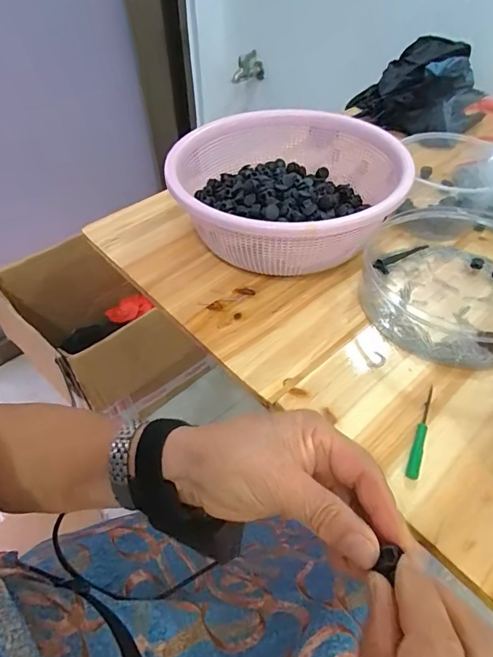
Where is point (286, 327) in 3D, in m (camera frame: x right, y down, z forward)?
(0.043, -0.001, 0.454)

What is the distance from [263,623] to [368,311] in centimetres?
39.8

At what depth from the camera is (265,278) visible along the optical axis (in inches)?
19.85

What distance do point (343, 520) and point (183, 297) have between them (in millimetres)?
331

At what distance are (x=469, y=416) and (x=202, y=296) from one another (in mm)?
299

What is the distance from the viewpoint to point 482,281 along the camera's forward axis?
49.3cm

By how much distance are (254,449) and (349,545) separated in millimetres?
66

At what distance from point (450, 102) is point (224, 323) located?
0.58m

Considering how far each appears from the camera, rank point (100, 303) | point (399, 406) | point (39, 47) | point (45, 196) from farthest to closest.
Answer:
point (100, 303)
point (45, 196)
point (39, 47)
point (399, 406)

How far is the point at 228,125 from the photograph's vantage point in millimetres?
565

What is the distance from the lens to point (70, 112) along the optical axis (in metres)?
0.93

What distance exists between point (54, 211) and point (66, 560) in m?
1.03

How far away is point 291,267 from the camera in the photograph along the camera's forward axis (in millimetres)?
472

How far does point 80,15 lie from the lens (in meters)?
0.69

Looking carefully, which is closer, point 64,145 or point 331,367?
point 331,367

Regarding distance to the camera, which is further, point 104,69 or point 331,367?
point 104,69

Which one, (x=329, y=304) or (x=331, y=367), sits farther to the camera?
(x=329, y=304)

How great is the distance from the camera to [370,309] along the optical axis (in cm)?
46.6

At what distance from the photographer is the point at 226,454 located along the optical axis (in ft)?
0.77

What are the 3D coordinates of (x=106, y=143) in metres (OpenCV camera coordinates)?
(-0.351, -0.467, 1.063)

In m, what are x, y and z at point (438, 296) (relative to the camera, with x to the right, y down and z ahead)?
(0.216, -0.036, 0.475)

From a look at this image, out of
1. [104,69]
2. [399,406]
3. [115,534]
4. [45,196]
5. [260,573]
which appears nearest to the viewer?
[399,406]

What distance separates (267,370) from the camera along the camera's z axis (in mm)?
419
